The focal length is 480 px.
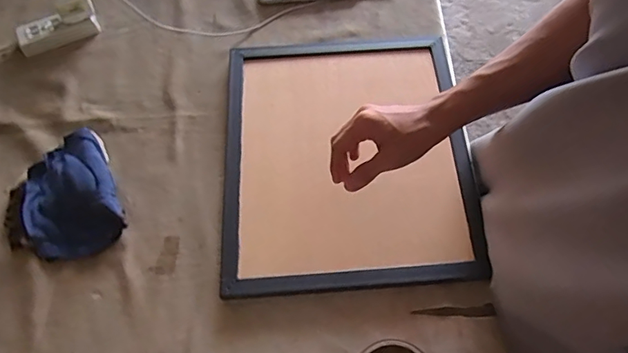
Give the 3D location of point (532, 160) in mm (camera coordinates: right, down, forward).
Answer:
(160, -11, 339)

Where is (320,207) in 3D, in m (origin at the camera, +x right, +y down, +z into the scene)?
(0.009, 0.038, 0.584)

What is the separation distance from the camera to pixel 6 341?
548 mm

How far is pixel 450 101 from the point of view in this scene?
464 mm

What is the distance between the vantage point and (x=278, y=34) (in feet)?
2.437

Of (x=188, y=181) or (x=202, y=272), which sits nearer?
(x=202, y=272)

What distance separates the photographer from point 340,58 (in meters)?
0.696

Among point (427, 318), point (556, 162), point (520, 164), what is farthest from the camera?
point (427, 318)

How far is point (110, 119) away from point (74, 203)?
0.143 meters

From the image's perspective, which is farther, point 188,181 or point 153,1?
point 153,1

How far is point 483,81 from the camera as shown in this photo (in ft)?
1.493

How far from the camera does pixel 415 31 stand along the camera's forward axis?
28.66 inches

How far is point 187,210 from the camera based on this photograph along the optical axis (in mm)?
611

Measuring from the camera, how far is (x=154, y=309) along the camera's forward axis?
55.9cm

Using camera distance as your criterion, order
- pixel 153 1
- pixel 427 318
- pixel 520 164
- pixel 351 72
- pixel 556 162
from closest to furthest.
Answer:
pixel 556 162 < pixel 520 164 < pixel 427 318 < pixel 351 72 < pixel 153 1

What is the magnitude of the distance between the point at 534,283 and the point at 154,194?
18.38 inches

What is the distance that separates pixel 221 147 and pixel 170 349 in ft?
0.844

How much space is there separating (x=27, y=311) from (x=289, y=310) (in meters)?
0.294

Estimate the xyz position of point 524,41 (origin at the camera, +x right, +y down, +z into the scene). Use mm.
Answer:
(204, -131, 447)

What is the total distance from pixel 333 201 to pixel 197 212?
172mm

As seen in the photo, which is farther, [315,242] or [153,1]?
[153,1]

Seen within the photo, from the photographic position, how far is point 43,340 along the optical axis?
0.546 metres

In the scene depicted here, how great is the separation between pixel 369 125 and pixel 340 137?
0.034 metres
